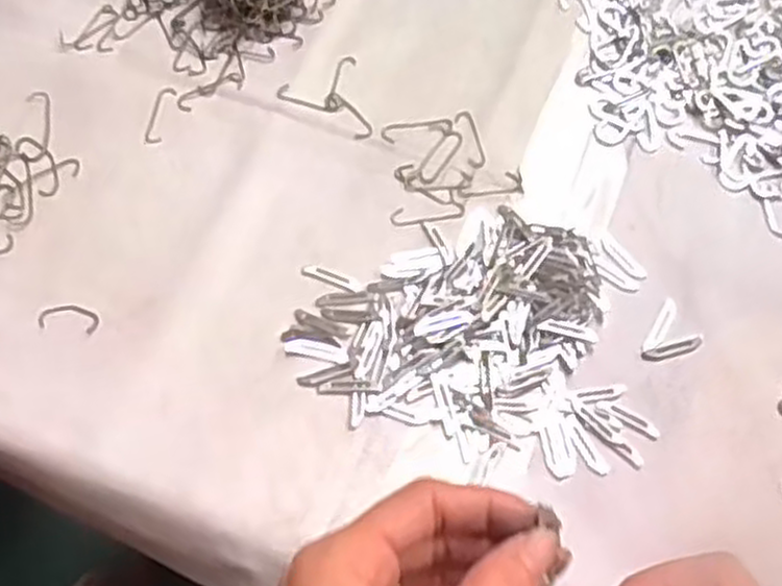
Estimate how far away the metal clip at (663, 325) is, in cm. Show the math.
Edge pixels: (673, 300), (642, 359)
True size ≈ 3.7 cm
Size in pixels = √((673 − 642)² + (359 − 300)²) = 67 px
Focal length ≈ 820 px
Depth = focal length × true size ÷ size in pixels = 820 × 3.7 ÷ 67 = 45.3 cm
